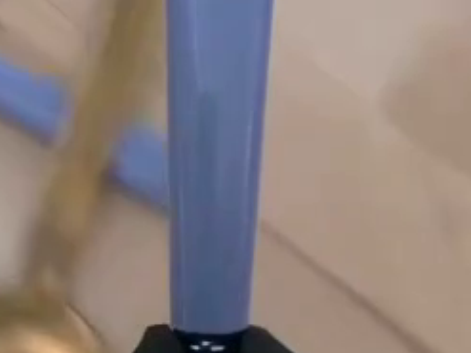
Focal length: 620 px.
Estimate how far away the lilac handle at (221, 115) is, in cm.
8.4
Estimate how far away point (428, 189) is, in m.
0.174
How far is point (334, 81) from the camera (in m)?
0.179
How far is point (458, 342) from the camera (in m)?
0.168
